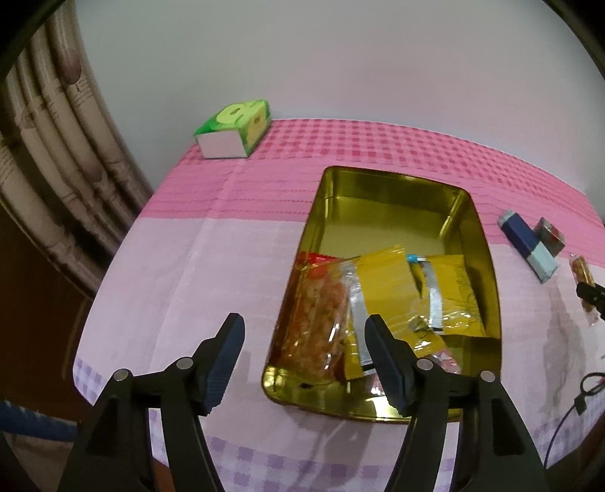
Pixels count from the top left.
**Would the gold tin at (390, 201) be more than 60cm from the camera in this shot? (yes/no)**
No

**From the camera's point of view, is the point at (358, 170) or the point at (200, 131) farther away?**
point at (200, 131)

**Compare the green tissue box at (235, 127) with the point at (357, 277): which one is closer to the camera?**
point at (357, 277)

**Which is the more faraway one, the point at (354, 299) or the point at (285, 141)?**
point at (285, 141)

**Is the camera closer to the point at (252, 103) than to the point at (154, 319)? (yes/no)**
No

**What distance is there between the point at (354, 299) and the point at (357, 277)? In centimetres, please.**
1.9

